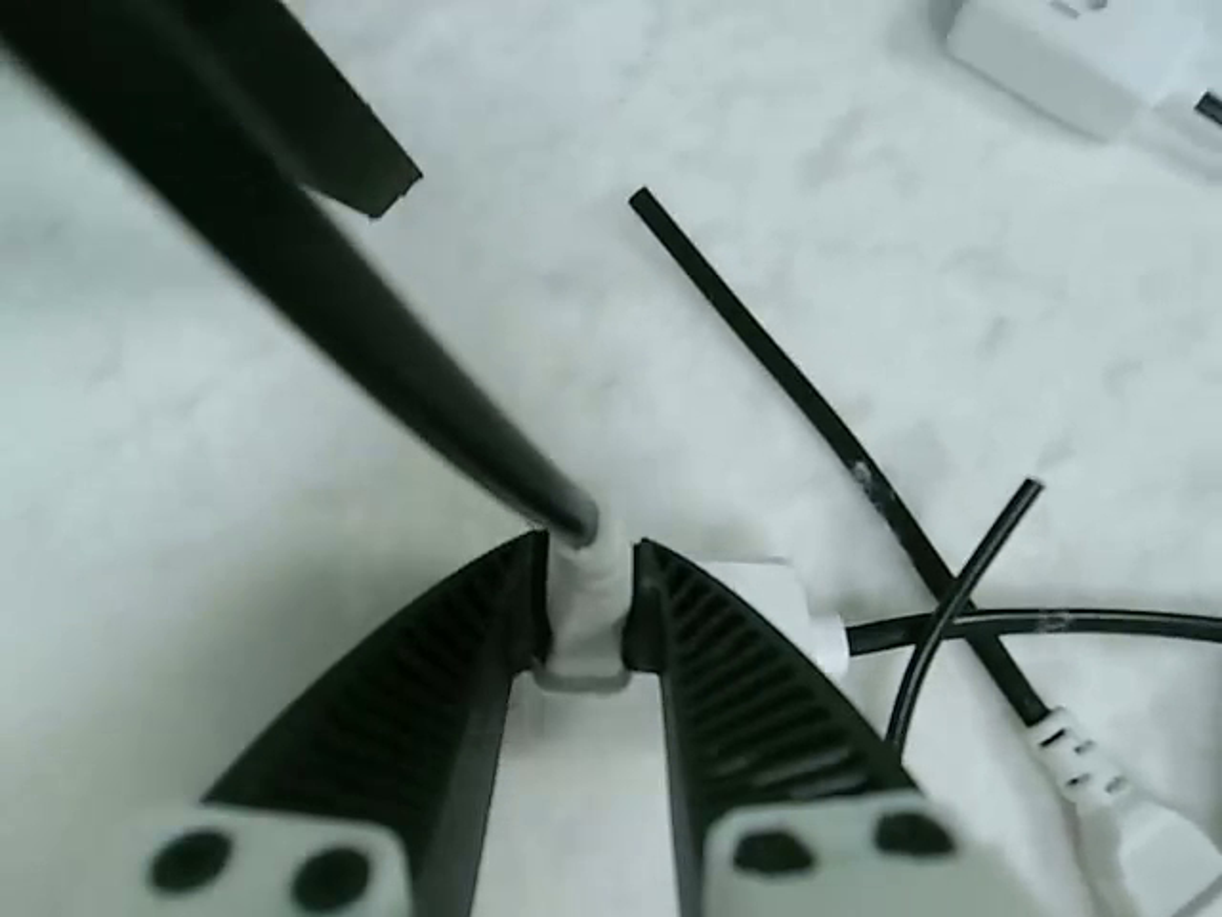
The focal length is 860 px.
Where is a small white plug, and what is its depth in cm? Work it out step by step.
Location: (1152, 864)
Opposite edges: (1085, 869), (1148, 797)
Size in pixels = √((1148 − 1085)² + (869 − 797)²) = 96 px
Physical size ≈ 1.7 cm
Distance from the camera = focal length × physical size ÷ size in pixels = 860 × 1.7 ÷ 96 = 15.2 cm
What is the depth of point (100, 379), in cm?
17.3
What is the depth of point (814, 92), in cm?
20.9
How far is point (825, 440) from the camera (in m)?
0.178
